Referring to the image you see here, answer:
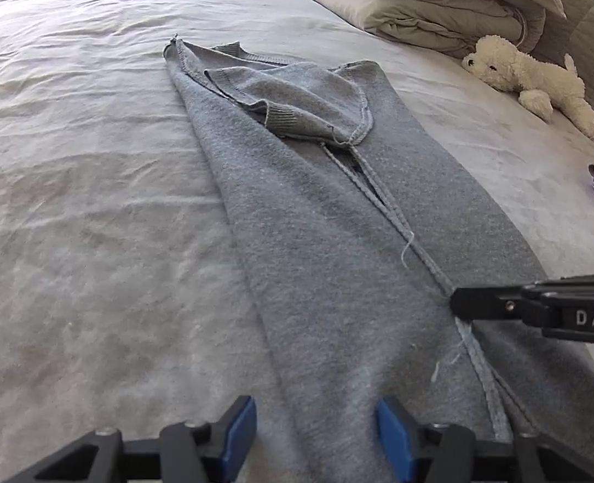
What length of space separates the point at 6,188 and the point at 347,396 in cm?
24.6

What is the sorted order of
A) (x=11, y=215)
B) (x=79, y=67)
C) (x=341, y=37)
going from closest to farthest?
(x=11, y=215) < (x=79, y=67) < (x=341, y=37)

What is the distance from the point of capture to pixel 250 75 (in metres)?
0.373

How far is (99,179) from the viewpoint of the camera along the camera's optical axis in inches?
9.68

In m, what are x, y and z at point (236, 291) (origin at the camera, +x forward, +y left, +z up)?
(0.207, 0.031, -0.025)

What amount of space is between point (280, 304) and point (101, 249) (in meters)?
0.103

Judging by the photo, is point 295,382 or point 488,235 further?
point 488,235

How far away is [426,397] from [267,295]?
90 mm

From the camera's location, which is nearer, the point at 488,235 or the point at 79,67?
the point at 488,235

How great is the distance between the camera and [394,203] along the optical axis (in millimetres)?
277

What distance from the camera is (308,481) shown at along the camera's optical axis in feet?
0.462

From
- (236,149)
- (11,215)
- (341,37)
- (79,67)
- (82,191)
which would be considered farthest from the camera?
(341,37)

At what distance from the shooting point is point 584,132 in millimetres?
689

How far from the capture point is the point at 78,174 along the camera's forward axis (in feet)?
0.804

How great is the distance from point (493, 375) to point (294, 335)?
0.346ft

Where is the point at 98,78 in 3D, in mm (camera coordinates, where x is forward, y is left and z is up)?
(357, 198, 171)

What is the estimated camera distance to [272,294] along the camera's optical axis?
0.198 meters

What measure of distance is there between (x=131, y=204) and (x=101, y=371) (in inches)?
4.41

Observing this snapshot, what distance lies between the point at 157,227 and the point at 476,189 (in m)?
0.249

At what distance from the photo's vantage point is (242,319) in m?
0.195

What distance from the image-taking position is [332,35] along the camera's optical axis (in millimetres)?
647

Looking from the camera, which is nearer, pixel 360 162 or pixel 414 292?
pixel 414 292

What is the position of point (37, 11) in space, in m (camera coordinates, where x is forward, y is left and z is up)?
(0.545, 0.466, 0.439)
